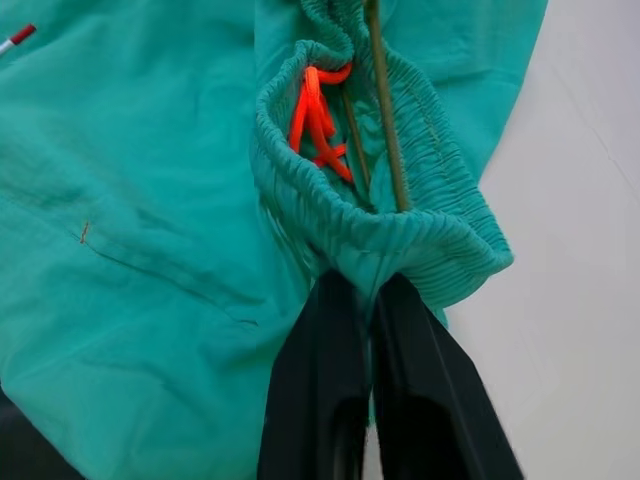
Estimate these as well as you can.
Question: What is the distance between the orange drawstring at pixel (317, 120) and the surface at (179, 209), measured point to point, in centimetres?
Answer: Looks like 6.2 cm.

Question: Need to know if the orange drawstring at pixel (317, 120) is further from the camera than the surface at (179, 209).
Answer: No

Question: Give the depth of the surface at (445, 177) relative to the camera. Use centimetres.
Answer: The surface at (445, 177) sits about 11.7 cm away.

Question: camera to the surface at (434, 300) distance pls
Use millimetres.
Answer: It's about 99 mm away.

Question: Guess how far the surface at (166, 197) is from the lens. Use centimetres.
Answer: Roughly 14.9 cm.

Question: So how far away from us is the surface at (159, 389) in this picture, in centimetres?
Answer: About 12.2 cm.

